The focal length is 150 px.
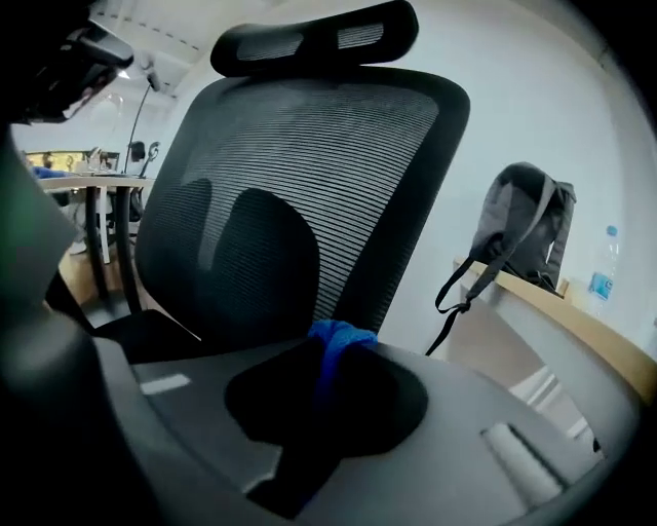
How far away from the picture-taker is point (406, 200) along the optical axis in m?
0.135

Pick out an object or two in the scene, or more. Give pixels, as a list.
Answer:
- chair (308, 175)
- backpack (530, 221)
- cloth (334, 345)

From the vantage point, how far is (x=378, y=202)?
0.135 meters
